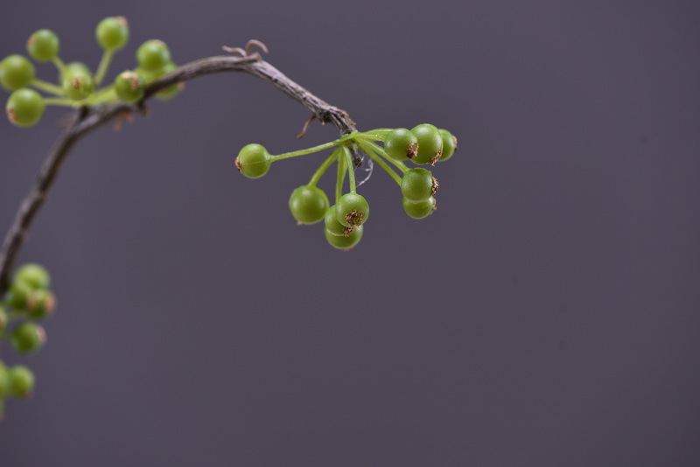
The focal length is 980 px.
- est. length of the berry cluster at [353, 202]: 1.3 inches.
